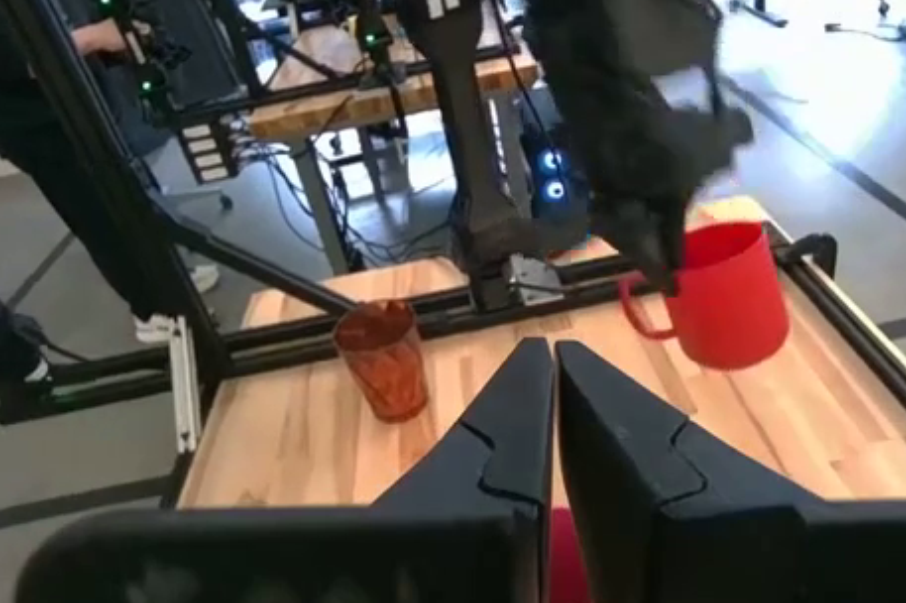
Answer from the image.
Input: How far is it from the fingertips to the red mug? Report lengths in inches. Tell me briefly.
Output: 15.2 inches, roughly.
